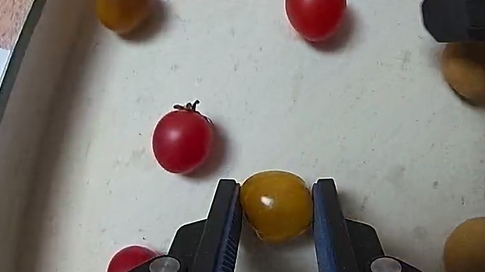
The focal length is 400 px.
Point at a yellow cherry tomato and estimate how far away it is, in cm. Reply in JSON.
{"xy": [275, 199], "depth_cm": 11.2}
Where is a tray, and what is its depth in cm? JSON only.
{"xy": [70, 185], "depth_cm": 13.2}
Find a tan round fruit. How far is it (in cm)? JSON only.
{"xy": [480, 252], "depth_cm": 10.8}
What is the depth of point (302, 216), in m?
0.114
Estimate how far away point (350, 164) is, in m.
0.138
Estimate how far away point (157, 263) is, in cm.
7.7
